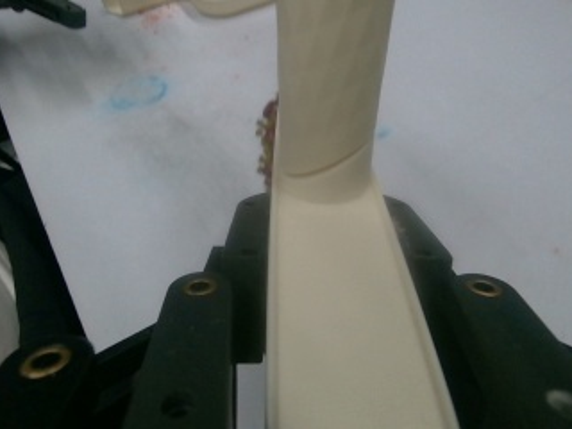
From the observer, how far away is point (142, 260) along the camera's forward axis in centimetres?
23.2

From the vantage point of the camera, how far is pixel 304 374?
0.214 feet

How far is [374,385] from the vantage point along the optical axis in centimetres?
6.3

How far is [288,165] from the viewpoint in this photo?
0.097 meters

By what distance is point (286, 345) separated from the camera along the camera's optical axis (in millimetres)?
69

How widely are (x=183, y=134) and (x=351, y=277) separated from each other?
9.70 inches

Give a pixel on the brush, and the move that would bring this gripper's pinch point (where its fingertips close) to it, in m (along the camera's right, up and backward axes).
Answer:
(331, 269), offset (0.000, -0.005, 0.031)

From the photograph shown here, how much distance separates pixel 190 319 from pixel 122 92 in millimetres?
325

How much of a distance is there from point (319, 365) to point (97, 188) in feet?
0.817

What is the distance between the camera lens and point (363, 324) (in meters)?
0.071

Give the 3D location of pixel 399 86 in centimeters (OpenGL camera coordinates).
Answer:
(9.1, 10.3, -31.1)

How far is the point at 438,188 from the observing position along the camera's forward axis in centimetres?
24.6

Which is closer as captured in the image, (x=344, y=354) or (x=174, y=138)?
(x=344, y=354)

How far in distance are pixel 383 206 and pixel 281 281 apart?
32mm

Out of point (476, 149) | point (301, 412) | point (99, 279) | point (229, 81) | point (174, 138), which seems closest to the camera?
point (301, 412)

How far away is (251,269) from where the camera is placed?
8.1 centimetres

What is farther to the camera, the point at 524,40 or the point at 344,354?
the point at 524,40

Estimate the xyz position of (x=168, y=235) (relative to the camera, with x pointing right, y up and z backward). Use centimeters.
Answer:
(-7.2, -1.3, -24.1)
